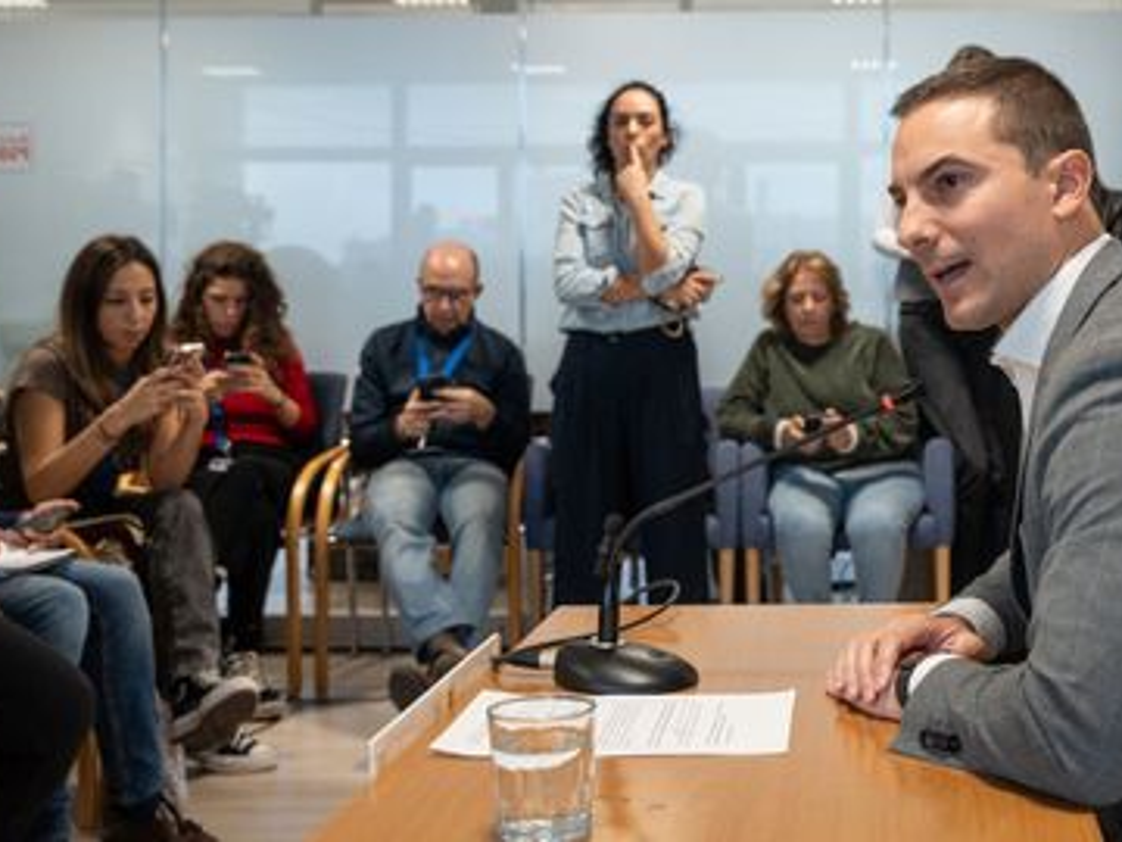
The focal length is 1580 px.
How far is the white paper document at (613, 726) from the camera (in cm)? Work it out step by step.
Edges: (447, 726), (791, 721)
Actual size: about 33.8 cm
Size in the image = sqrt((791 - 447)^2 + (726 - 721)^2) = 344 px
Depth = focal length * actual size / size in the image = 1580 * 33.8 / 344 = 155.2 cm
